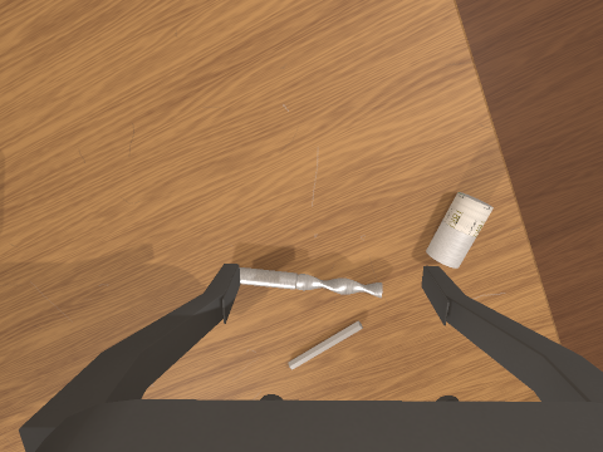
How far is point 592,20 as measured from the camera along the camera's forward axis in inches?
30.27

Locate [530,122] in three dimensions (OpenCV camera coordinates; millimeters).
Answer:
(539, -244, 842)

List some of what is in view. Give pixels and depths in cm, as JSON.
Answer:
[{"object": "battery", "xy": [459, 230], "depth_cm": 25.1}]

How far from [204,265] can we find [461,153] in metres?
0.214

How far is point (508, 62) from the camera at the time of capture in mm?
804

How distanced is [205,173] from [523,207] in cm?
89.6

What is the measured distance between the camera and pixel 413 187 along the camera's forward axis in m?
0.269

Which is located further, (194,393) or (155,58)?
(194,393)

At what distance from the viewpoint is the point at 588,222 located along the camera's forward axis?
0.912 meters

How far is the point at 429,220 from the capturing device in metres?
0.276

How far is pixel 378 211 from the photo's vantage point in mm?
276

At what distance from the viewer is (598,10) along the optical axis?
0.762 metres

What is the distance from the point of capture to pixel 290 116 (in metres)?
0.257

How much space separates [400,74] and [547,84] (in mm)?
785

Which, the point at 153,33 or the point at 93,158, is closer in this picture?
the point at 153,33

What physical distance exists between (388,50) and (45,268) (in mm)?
312

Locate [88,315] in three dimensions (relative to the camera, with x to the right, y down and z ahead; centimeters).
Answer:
(-18.1, 7.6, 31.9)
